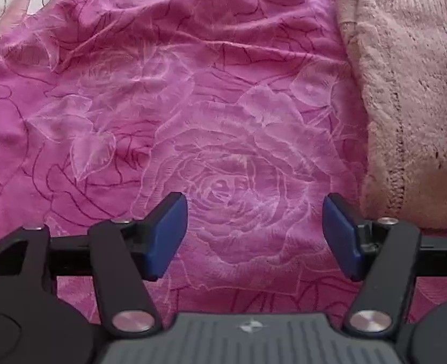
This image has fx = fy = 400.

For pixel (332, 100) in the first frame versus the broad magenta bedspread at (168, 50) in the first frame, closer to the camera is pixel (332, 100) in the first frame.
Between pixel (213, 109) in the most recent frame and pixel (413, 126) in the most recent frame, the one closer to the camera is pixel (413, 126) in the most recent frame.
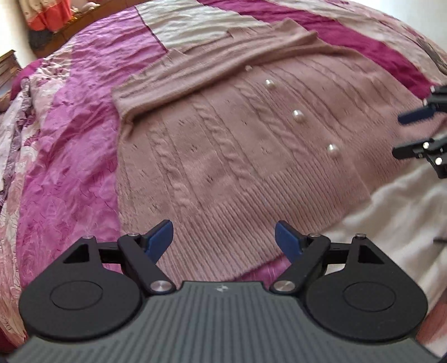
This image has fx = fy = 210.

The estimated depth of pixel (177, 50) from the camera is 425mm.
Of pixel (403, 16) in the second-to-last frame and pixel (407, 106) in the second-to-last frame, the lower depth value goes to pixel (407, 106) in the second-to-last frame.
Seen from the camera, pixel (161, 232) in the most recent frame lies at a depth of 117mm.
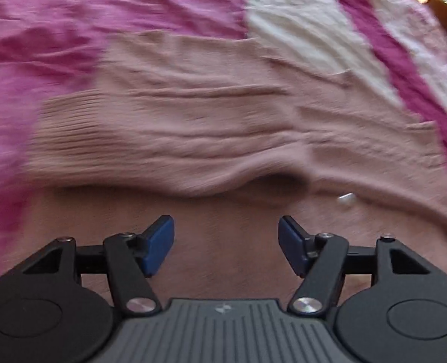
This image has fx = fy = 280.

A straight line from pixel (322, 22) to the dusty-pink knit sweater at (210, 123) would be 429mm long.
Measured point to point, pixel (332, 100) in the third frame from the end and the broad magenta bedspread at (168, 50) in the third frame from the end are 120mm apart.
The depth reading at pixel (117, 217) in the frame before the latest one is 206mm.
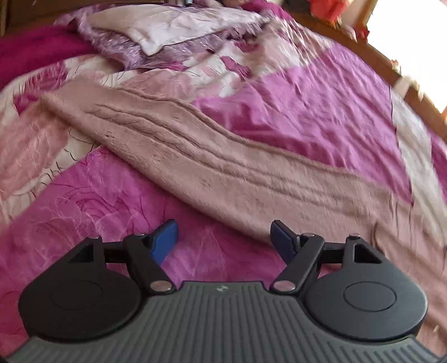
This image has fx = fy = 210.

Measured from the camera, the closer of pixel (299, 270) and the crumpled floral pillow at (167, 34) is pixel (299, 270).
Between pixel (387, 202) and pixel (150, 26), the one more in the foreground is pixel (387, 202).
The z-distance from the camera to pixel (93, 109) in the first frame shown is 247mm.
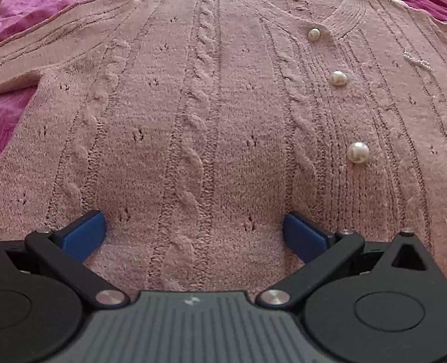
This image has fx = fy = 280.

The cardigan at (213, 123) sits 169mm from the camera.
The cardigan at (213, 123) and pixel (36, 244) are 122mm apart.
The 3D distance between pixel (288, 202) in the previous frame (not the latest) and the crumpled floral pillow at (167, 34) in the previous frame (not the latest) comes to 410mm.
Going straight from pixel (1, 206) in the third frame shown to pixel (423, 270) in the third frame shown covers 221mm.
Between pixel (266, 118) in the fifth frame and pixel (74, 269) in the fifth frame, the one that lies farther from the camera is pixel (266, 118) in the fifth frame.
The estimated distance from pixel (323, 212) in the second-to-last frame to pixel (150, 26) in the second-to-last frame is 443mm.
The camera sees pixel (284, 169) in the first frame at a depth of 209mm.
